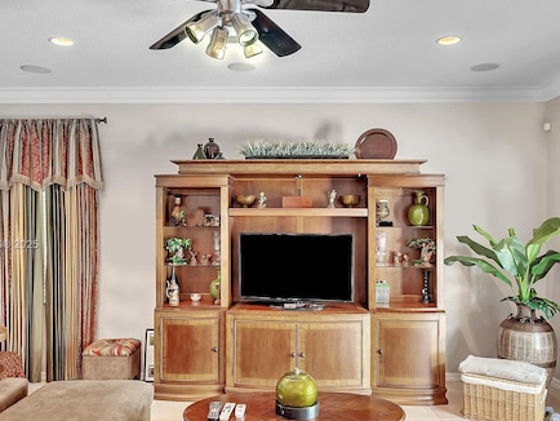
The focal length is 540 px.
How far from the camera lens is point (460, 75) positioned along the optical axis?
15.3 ft

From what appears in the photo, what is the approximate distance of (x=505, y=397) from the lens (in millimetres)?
3916

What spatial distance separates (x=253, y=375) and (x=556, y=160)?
334cm

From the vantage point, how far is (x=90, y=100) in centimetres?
522

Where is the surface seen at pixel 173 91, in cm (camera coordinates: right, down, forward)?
(-100, -112, 515)

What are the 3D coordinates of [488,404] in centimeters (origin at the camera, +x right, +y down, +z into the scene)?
(159, 148, 400)

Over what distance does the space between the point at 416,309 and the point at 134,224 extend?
2.77m

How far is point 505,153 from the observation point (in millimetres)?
5103

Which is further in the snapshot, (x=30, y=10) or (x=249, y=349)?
(x=249, y=349)

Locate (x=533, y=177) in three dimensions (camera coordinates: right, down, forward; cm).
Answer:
(240, -31, 508)

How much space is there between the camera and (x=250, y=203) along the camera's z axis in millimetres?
5003

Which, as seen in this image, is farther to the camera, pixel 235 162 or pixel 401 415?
pixel 235 162

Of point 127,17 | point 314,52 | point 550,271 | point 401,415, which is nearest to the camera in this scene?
point 401,415

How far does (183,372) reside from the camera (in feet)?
15.2

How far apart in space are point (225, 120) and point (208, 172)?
2.24ft

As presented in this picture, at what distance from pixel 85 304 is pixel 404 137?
3.43m

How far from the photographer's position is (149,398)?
344 cm

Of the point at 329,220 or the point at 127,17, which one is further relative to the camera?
the point at 329,220

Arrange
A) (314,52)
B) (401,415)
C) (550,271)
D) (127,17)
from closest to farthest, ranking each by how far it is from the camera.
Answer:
(401,415)
(127,17)
(314,52)
(550,271)

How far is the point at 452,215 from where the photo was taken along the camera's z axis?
510 cm

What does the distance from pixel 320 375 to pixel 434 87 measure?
9.21 ft

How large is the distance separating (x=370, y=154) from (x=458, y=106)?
3.43 feet

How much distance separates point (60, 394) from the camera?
10.6 ft
